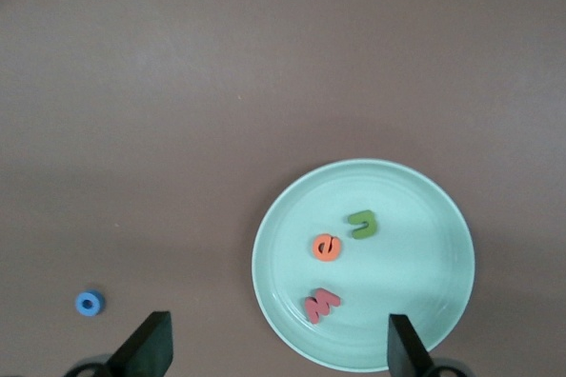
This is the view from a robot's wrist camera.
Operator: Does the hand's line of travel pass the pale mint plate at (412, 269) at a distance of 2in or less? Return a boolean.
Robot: False
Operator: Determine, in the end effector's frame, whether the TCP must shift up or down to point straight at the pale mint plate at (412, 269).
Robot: Down.
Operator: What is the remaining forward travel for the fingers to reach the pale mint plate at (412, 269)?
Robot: 181mm.
